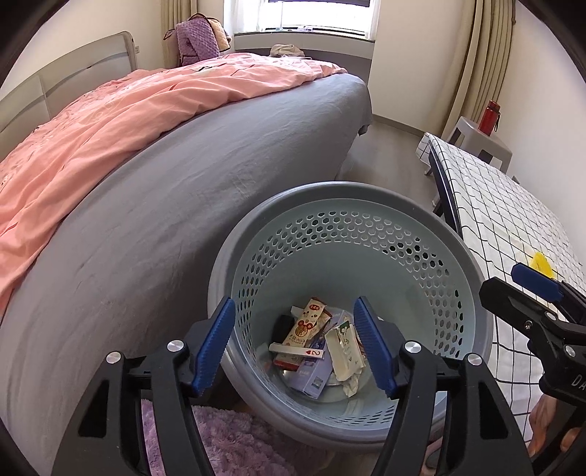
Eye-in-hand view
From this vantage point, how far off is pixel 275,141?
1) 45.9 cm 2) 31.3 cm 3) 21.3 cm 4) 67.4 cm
2) 31.3 cm

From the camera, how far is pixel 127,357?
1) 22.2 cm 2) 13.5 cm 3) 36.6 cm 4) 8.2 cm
2) 13.5 cm

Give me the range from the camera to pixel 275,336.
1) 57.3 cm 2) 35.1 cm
2) 35.1 cm

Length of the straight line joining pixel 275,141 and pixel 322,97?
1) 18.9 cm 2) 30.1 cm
2) 30.1 cm

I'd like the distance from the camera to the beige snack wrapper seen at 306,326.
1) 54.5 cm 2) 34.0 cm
2) 34.0 cm

